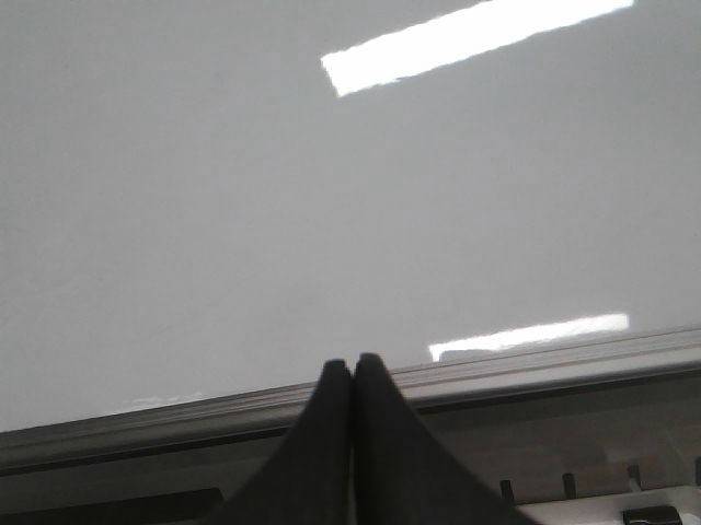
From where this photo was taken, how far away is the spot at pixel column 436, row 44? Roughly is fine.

~32 cm

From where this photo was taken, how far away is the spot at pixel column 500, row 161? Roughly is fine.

~30 cm

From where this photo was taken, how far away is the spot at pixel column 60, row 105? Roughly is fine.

~38 cm

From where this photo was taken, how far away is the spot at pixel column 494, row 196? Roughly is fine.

~30 cm

